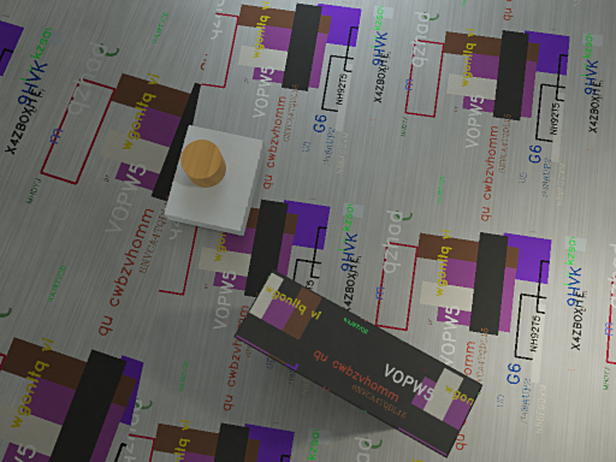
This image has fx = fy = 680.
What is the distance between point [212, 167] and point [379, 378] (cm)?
22.6
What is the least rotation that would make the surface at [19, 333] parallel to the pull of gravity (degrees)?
90
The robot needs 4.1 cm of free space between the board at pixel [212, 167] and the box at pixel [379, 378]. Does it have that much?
Yes.
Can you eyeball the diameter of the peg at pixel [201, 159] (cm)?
2.9
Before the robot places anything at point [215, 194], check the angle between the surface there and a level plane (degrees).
0
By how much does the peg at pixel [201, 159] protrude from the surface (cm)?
2.3
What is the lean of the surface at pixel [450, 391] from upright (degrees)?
90
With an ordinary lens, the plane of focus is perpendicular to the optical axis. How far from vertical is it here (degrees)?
78
